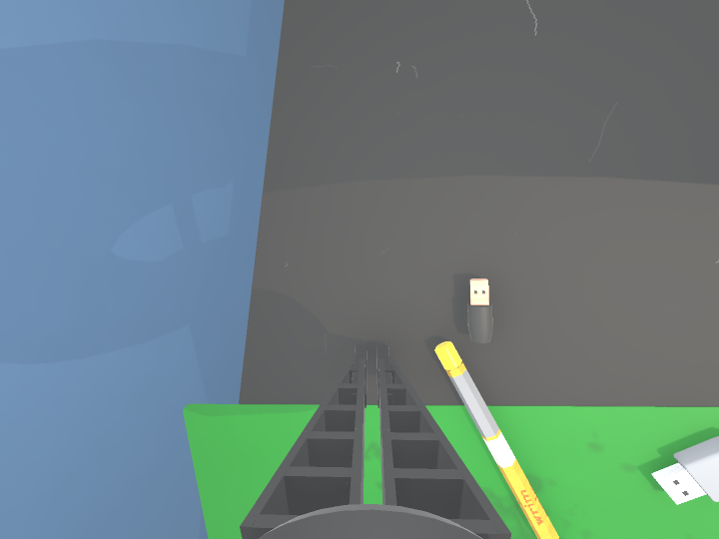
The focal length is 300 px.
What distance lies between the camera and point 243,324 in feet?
1.768

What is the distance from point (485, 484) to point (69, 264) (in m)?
0.375

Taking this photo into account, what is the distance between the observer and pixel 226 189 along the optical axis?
17.13 inches

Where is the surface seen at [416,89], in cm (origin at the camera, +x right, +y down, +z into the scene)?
(2.9, -9.1, 15.1)

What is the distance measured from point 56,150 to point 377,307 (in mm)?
303

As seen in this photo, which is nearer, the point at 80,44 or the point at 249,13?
the point at 80,44

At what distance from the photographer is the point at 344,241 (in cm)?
17.1

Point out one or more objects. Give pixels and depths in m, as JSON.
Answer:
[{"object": "pencil", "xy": [495, 441], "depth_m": 0.146}, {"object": "USB stick", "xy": [692, 473], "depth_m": 0.124}, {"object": "plug", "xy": [479, 311], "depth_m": 0.140}]

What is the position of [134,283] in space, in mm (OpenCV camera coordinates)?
(-254, 16, 336)

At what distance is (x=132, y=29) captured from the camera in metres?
0.284

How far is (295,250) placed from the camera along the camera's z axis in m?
0.182

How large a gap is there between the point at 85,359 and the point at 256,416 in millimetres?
234

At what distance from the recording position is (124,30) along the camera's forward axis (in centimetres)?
27.8

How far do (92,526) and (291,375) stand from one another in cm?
38.9

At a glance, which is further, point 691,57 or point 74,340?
point 74,340

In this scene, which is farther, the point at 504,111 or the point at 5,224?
the point at 5,224

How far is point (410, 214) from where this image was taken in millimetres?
158

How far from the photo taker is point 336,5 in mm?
159
